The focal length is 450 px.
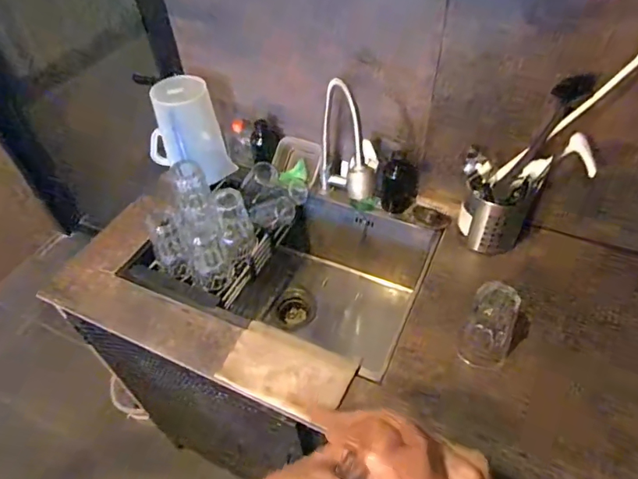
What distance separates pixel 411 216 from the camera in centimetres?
100.6

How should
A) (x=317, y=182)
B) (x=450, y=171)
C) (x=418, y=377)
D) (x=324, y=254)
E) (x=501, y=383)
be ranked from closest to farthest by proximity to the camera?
1. (x=501, y=383)
2. (x=418, y=377)
3. (x=450, y=171)
4. (x=317, y=182)
5. (x=324, y=254)

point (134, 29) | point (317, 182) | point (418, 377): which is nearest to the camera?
point (418, 377)

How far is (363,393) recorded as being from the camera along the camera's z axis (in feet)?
2.374

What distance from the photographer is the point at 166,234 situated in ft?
2.962

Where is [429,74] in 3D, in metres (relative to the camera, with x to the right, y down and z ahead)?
(0.204, -0.305, 0.830)

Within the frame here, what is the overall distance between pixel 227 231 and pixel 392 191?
1.214 ft

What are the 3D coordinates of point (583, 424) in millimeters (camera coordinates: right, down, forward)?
(389, 273, 662)

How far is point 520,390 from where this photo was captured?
28.34 inches

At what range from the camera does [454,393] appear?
77.4 centimetres

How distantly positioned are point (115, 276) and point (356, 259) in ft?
1.912

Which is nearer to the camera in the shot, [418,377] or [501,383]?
[501,383]

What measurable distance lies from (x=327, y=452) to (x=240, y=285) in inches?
25.03

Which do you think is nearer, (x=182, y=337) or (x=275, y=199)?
(x=182, y=337)

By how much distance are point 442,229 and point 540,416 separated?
1.289 feet

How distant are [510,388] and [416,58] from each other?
59.1 cm

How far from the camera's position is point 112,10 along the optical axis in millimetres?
1435

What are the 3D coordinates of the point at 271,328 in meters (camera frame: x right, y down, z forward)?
(-0.088, 0.165, 0.829)

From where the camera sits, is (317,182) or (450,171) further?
(317,182)

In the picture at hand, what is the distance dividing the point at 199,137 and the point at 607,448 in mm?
953

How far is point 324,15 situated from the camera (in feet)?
2.972

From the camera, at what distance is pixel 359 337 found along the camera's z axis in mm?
1399

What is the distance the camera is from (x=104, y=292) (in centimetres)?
87.5
